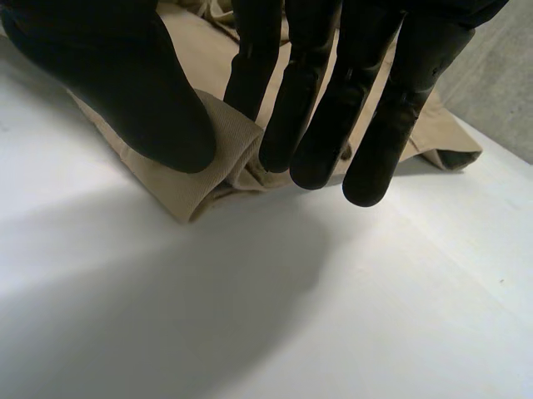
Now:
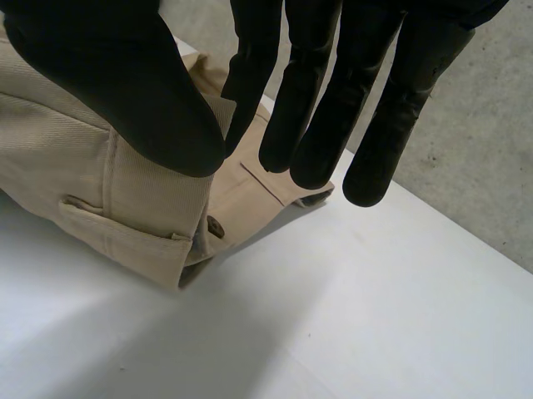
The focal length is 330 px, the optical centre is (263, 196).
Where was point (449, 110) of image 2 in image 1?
out of view
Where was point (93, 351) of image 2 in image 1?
[330, 252]
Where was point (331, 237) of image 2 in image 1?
[486, 198]
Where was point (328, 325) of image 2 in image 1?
[515, 276]
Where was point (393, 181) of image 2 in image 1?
[521, 159]
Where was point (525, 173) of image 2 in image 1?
out of view
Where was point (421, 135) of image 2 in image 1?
out of view
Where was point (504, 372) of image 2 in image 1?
out of view
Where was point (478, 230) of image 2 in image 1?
out of view
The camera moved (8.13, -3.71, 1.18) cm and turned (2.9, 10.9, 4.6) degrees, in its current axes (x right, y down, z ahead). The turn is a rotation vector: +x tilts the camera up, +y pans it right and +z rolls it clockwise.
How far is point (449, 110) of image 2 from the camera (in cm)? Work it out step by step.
Match in image 1: out of view, so can't triangulate
Depth ~ 58.9 cm
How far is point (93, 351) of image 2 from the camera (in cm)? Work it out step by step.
Match in image 1: (330, 252)
Lens distortion: small
Corrected for the turn = (330, 252) rotated by (-2.9, -10.9, -4.6) degrees = (272, 265)
Disparity in x = 272 - 93 = 179 px
Pixels from centre = 272 - 263 = 9 px
Depth = (focal length * move right - pixels from centre * move ahead) / disparity = (330 * 8.13 - 9 * 1.18) / 179 = (2682.9 - 10.62) / 179 = 2672.28 / 179 = 14.9 cm
